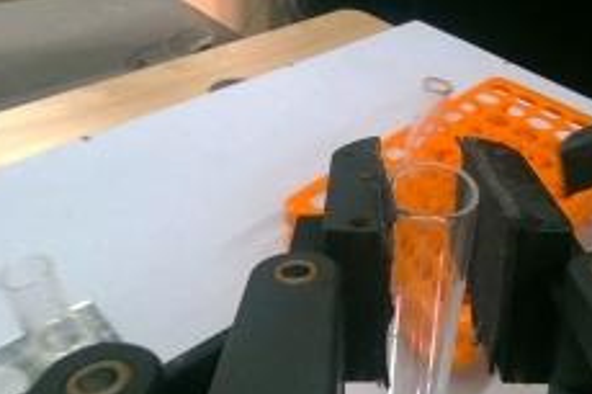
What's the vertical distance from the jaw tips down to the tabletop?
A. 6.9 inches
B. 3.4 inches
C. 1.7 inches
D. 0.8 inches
A.

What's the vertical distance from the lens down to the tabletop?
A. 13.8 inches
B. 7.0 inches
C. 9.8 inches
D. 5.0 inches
C.

